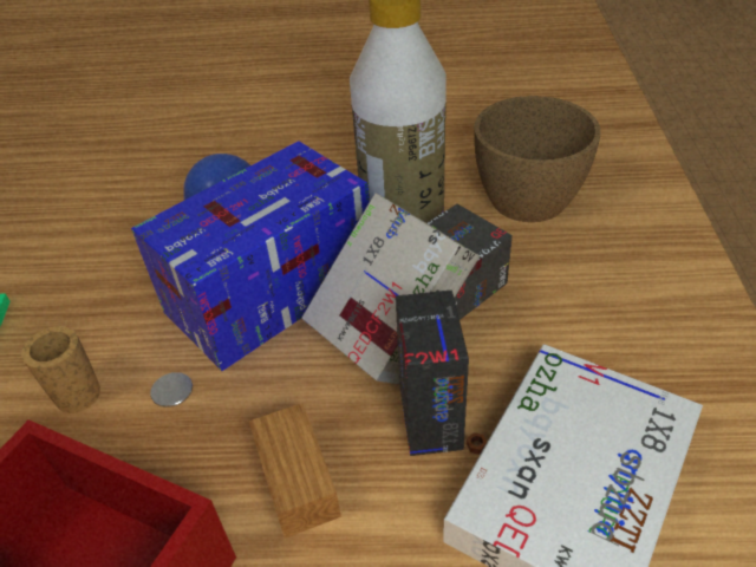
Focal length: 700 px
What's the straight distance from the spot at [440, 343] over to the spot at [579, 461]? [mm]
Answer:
91
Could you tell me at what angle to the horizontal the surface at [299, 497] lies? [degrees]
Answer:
1
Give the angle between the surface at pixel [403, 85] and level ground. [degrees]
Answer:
63
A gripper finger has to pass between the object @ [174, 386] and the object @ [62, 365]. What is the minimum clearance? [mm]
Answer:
31
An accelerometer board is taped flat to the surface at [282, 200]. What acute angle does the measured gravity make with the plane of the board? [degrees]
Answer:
90
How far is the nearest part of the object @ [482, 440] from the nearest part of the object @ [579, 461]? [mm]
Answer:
4
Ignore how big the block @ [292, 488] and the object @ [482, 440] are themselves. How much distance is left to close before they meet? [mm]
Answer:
76
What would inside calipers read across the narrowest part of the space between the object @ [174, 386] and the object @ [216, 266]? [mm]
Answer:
17
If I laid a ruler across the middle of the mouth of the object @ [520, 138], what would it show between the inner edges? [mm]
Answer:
79
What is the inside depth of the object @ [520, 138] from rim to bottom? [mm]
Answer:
60
